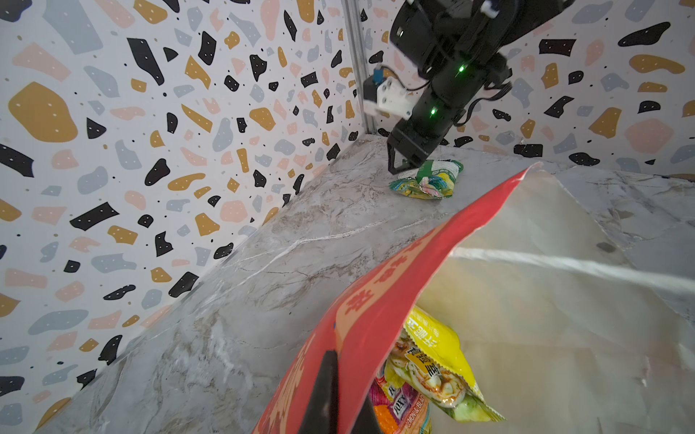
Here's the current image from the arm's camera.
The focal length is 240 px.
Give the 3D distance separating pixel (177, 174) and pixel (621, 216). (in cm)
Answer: 75.7 centimeters.
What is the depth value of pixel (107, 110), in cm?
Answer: 35.9 centimeters.
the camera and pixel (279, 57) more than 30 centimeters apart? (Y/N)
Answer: Y.
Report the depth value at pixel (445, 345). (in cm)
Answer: 19.8 centimeters.
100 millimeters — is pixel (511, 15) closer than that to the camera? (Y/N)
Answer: N.
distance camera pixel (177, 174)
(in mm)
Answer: 452 millimeters.
